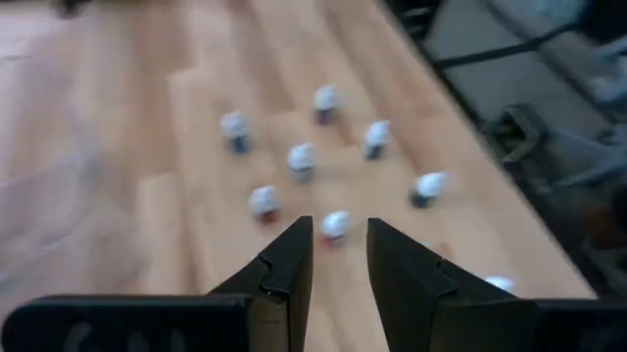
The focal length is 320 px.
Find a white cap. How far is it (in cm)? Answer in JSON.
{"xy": [429, 182], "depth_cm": 27.1}
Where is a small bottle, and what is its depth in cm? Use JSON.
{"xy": [377, 133], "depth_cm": 30.0}
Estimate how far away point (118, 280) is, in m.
0.26
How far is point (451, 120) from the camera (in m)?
0.36
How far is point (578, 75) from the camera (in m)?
1.76
